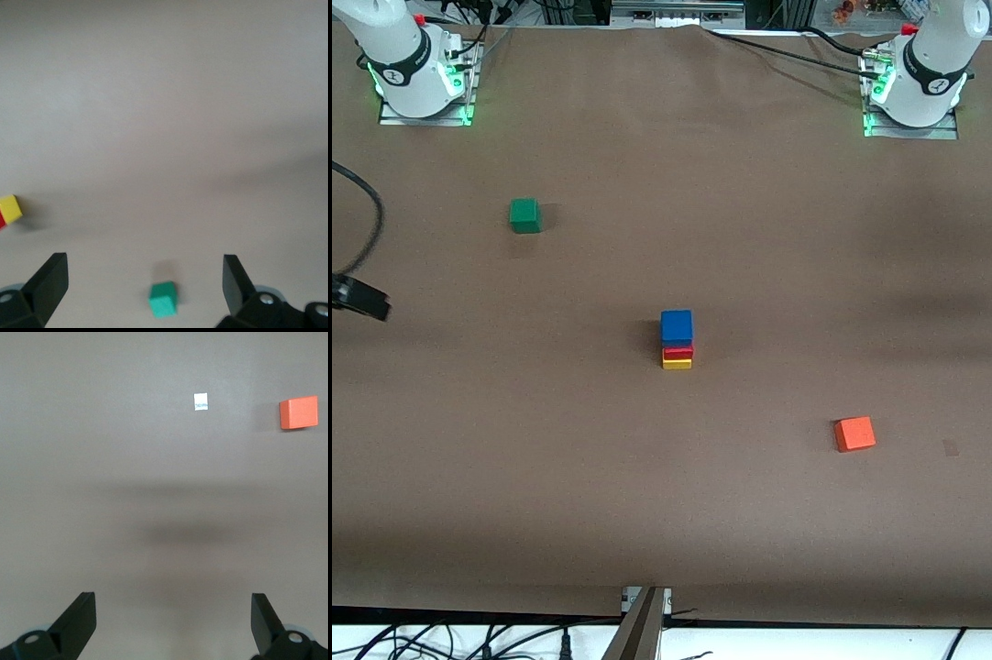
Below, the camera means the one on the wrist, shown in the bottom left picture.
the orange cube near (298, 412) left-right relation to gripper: right
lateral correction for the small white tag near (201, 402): right
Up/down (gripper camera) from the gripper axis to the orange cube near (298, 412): up
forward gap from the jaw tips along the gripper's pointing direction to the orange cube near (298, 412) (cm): 30.3
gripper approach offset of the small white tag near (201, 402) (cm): 34.2
